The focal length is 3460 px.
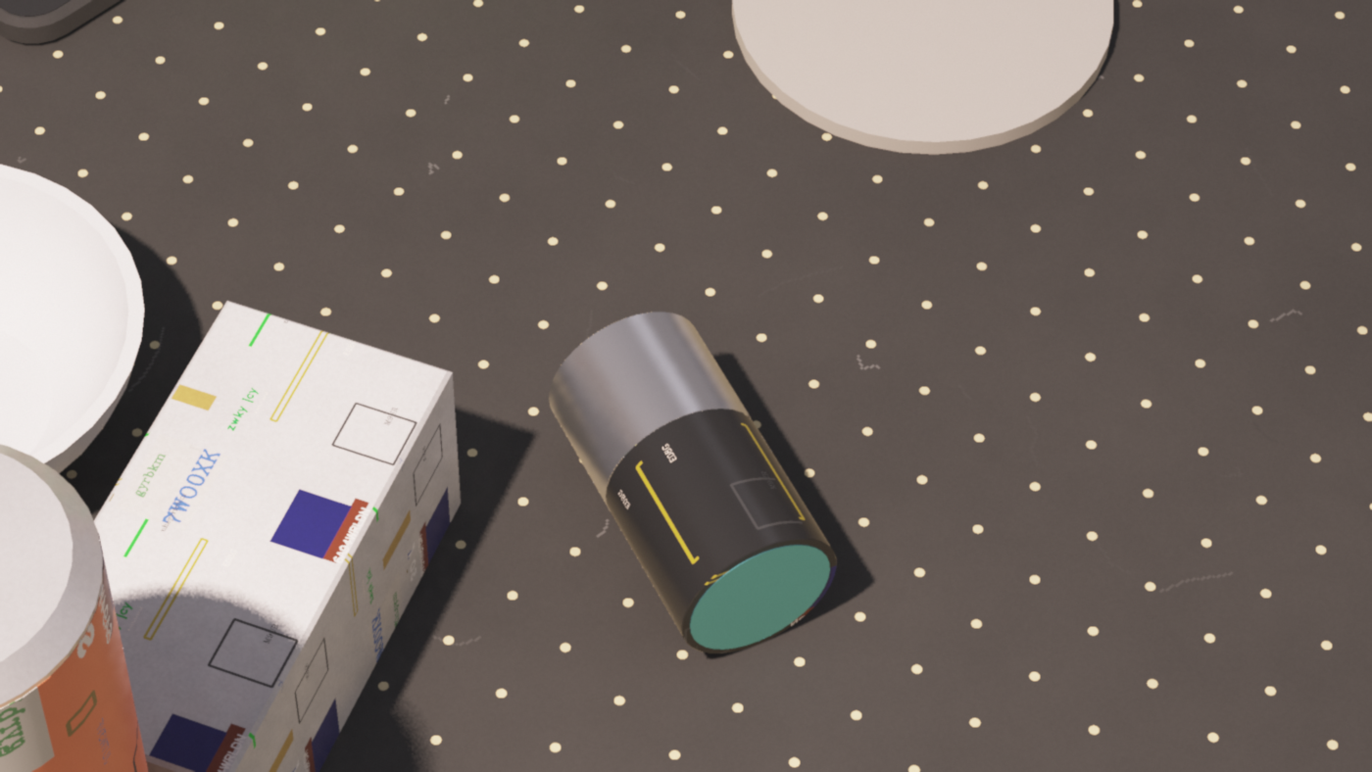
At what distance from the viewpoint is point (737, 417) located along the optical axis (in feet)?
2.190

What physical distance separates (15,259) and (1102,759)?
0.243 metres

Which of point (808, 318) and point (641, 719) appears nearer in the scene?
point (641, 719)

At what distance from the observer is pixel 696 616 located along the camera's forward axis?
652 millimetres

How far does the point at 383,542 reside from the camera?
2.119 ft

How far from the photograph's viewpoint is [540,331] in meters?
0.717

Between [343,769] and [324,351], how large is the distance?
0.079 meters

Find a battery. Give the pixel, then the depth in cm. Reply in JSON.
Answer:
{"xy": [691, 483], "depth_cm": 65.4}

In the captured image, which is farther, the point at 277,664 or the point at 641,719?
the point at 641,719

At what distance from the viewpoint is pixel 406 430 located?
2.119 feet

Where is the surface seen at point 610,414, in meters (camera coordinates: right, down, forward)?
(-0.015, 0.006, 0.668)

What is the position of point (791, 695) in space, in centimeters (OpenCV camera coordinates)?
(2.0, 5.9, 66.4)

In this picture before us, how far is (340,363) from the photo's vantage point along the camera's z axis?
0.655 meters

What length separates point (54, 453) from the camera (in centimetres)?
65.8

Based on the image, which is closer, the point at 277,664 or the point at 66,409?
the point at 277,664

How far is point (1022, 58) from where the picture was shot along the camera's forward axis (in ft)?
2.497

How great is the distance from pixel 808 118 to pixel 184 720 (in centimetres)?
22.0

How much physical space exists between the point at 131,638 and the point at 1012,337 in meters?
0.203
